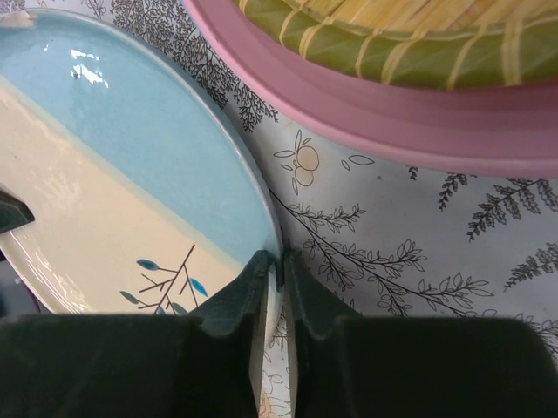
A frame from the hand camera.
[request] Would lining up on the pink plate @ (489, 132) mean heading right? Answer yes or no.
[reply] yes
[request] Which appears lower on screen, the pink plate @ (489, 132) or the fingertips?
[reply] the fingertips
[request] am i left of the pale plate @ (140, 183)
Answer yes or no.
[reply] no
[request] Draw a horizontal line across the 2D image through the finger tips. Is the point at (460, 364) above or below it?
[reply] below
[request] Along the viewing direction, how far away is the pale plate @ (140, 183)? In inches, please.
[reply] 6.6 inches
